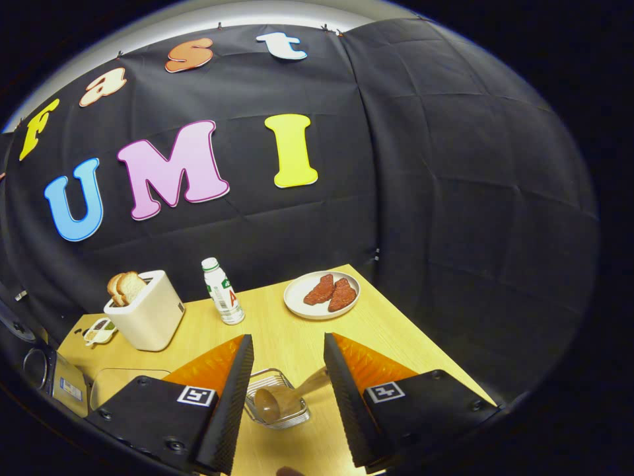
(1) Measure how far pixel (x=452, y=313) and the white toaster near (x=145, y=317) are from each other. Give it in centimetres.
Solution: 100.7 centimetres
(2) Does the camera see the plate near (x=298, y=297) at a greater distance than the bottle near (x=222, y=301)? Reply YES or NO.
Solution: YES
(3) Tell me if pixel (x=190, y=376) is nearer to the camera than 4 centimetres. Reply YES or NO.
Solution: NO
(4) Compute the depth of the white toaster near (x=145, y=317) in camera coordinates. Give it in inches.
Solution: 12.7 inches
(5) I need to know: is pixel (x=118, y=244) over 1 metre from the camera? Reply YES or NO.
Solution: NO
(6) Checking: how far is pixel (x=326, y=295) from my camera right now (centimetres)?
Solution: 52.7 centimetres
